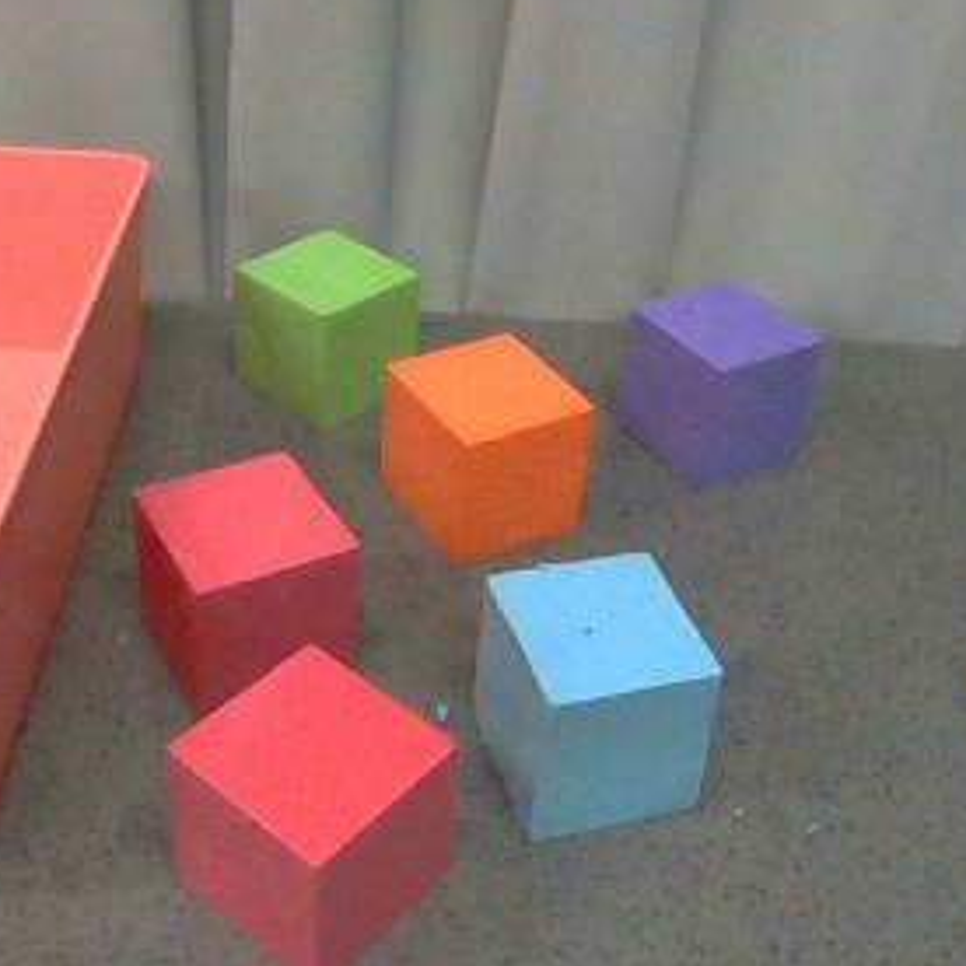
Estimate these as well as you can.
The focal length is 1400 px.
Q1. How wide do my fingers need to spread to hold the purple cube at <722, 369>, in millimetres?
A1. about 80 millimetres

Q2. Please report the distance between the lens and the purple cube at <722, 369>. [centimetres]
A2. about 57.4 centimetres

